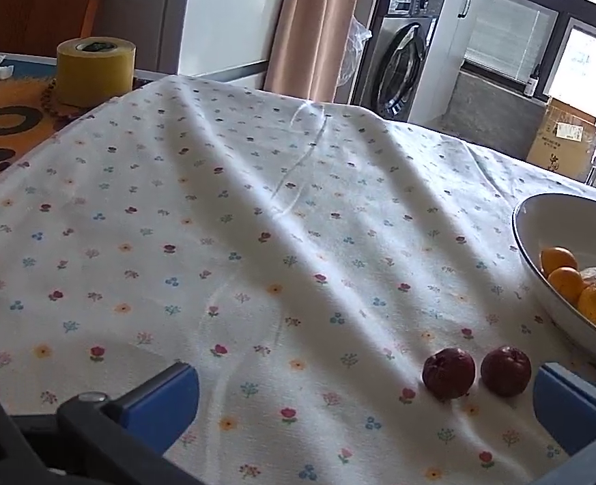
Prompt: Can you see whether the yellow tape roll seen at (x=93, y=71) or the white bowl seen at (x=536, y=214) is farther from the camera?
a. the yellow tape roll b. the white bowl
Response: a.

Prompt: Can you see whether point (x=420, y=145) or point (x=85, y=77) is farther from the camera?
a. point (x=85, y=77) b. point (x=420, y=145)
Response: b.

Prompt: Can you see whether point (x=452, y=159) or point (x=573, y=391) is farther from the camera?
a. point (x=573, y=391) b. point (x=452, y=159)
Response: b.

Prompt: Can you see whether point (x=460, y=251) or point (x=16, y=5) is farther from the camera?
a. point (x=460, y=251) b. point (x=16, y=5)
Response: b.

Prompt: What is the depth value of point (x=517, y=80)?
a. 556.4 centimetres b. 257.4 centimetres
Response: b.

